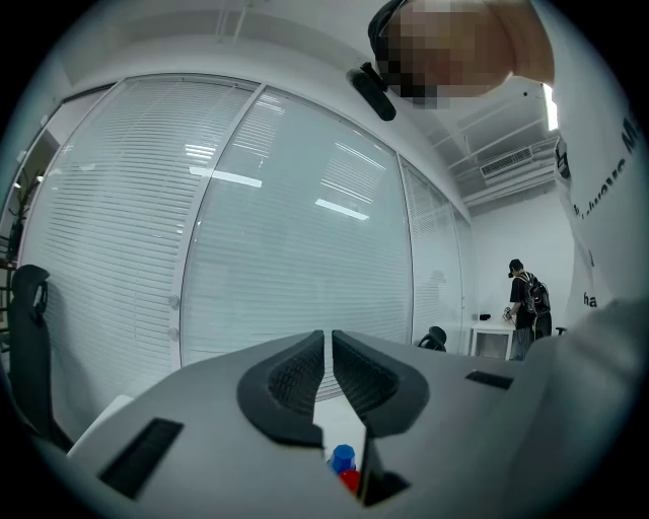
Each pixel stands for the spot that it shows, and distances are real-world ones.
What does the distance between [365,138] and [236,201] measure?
96.4 cm

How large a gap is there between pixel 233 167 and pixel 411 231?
1.019 meters

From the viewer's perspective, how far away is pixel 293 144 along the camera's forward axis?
23.66 inches

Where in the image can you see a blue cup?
(344, 457)

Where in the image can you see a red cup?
(350,479)

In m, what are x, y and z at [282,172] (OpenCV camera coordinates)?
(-0.172, -0.340, 0.554)

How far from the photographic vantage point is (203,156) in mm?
401

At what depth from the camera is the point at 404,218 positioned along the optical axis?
2.990ft

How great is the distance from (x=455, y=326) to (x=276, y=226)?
5.749 ft

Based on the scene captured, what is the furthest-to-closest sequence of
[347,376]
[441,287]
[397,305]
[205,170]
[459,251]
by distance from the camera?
[459,251], [441,287], [397,305], [205,170], [347,376]

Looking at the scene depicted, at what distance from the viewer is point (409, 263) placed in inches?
33.81

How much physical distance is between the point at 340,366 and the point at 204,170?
2.117 feet

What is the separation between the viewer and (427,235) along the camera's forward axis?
1.035 metres

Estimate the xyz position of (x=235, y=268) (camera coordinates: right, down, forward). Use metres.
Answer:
(-0.275, 0.033, 0.429)

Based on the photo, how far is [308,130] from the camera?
2.165ft

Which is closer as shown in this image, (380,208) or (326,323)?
(326,323)

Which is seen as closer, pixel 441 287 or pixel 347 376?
pixel 347 376

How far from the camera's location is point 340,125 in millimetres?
790

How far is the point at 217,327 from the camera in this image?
372 millimetres
